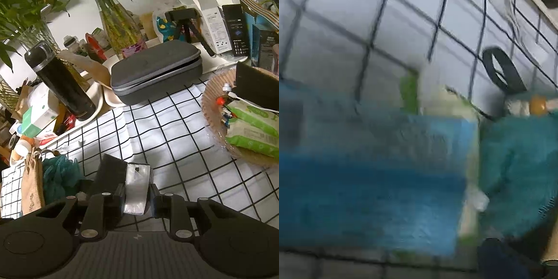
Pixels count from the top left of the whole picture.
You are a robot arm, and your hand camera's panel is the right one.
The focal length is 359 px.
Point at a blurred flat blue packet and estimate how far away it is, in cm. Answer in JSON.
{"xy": [345, 180], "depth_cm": 16.8}
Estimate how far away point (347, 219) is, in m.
0.172
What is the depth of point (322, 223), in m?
0.168
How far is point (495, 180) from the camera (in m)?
0.213
